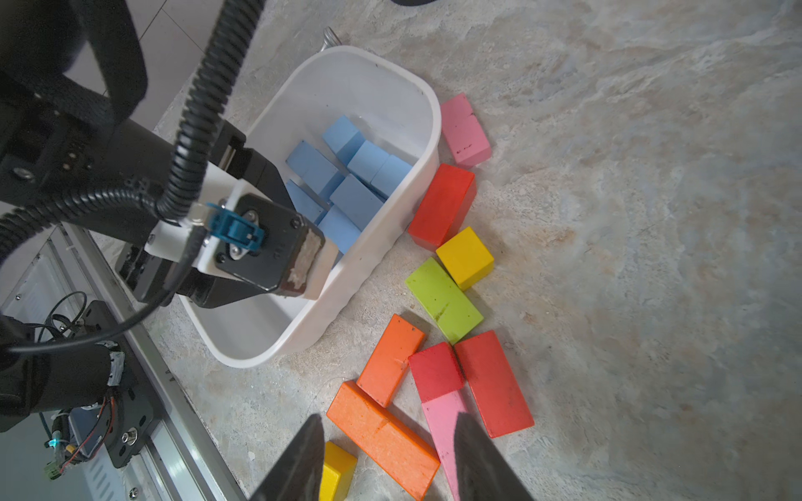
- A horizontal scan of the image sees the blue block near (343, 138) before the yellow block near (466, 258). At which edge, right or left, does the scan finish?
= right
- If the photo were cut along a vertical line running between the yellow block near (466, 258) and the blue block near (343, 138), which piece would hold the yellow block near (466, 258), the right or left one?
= right
